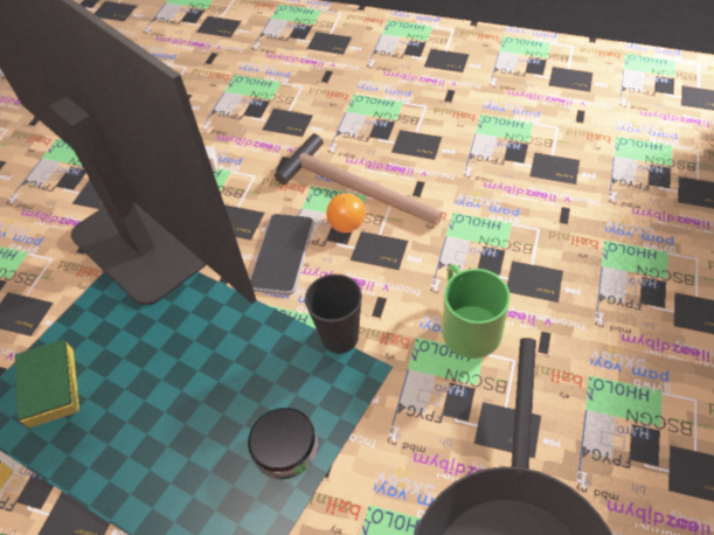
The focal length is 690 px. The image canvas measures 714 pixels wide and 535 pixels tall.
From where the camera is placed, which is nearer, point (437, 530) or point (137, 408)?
point (437, 530)

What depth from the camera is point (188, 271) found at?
3.496ft

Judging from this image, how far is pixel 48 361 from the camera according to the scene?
0.96 metres

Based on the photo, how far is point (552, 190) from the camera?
1130 mm

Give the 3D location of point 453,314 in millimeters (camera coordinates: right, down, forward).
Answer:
(127, 62, 892)

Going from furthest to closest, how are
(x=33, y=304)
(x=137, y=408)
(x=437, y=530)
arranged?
(x=33, y=304) → (x=137, y=408) → (x=437, y=530)

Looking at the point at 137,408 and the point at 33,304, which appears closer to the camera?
the point at 137,408

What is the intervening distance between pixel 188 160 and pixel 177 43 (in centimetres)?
82.1

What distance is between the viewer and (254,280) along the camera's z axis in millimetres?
1052

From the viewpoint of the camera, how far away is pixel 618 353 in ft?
3.10

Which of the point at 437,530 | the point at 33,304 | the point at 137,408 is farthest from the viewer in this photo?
the point at 33,304

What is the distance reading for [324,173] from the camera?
1.16m

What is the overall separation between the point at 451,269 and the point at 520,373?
6.97 inches

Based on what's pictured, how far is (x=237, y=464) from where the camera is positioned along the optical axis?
0.89 m

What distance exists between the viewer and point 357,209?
1.07m

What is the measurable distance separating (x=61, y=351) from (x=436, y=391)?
51.9cm

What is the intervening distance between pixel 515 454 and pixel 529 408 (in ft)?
0.20

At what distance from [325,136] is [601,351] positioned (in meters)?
0.61

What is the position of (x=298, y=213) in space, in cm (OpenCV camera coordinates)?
(-9.5, -9.0, 113.8)

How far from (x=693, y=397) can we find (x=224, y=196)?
2.573 ft

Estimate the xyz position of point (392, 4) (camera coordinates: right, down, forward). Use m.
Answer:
(0.139, -1.035, 2.684)

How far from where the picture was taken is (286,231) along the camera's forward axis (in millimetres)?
1105
